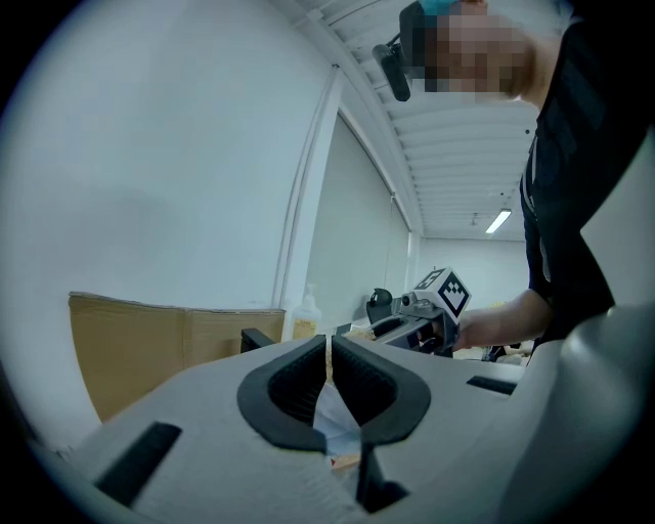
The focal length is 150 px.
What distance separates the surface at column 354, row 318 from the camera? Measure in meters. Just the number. 1.46
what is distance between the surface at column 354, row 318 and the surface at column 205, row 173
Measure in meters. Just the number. 1.52
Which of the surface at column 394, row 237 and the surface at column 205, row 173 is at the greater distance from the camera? surface at column 394, row 237
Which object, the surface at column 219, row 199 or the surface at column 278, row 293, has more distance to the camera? surface at column 278, row 293
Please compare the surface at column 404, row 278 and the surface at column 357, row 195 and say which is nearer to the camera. surface at column 357, row 195
